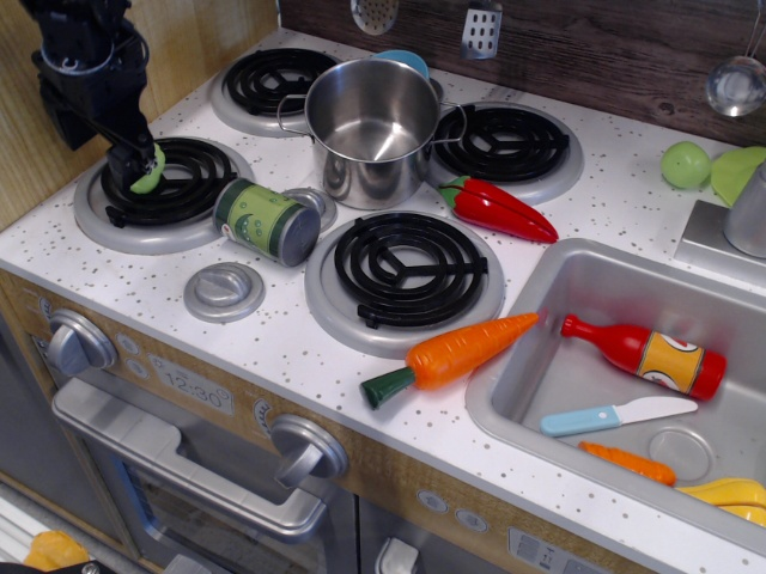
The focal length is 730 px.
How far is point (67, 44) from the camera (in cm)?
40.5
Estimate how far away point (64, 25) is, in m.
0.391
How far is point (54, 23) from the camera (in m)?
0.391
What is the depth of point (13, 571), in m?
0.258
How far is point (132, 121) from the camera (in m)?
0.460
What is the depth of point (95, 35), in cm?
40.3
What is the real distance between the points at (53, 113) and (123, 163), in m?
0.068
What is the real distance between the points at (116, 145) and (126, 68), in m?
0.051
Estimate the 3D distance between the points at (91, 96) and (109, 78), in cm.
1.5
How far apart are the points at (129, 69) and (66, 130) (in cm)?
8.9
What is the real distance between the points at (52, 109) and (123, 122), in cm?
6.3
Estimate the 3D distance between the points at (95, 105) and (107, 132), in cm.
3.0
